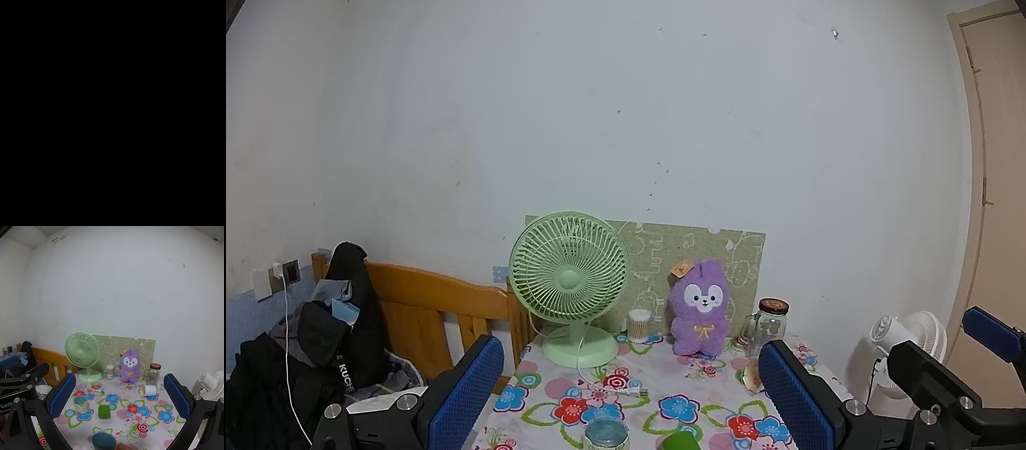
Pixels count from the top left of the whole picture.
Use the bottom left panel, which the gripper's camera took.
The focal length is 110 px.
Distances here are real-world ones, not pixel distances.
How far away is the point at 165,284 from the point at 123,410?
0.828 m

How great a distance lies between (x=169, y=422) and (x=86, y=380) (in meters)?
0.547

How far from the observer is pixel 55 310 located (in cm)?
81.2

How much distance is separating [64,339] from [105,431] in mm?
734

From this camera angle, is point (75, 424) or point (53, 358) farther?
point (53, 358)

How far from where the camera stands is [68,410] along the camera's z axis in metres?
0.372

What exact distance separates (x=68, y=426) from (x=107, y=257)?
1.081m

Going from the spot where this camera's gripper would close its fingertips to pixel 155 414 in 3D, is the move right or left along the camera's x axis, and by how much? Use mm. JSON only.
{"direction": "right", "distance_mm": 181}

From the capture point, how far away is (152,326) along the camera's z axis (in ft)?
2.264

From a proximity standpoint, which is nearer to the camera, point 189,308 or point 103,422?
point 103,422

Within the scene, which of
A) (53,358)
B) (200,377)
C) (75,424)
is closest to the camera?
(75,424)

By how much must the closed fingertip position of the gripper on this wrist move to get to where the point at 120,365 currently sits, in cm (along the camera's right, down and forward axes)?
(4.5, 14.2, 58.3)

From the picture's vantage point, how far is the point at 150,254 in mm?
609

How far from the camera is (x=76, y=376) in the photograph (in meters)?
0.705

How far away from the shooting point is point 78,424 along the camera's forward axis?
30.2 centimetres

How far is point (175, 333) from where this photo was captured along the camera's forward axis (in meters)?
0.662

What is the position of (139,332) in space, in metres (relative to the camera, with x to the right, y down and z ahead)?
(0.190, -0.041, 0.712)

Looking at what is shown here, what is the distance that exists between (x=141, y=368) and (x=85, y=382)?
1.343 feet

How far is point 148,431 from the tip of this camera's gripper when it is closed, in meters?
0.364

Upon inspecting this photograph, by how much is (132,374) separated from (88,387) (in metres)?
0.289

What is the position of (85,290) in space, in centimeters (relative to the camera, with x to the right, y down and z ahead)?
(-20.5, -36.6, 74.1)

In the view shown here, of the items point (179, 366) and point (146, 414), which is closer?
point (146, 414)

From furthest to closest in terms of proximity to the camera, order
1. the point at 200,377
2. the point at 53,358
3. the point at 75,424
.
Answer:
the point at 53,358 > the point at 200,377 > the point at 75,424

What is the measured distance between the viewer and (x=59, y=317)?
2.663 feet

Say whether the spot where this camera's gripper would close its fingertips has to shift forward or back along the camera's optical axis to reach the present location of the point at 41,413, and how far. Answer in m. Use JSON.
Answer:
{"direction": "back", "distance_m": 0.080}

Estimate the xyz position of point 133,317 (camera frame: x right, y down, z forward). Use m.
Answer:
(0.146, -0.138, 0.707)

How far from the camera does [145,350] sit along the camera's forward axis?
71.9cm
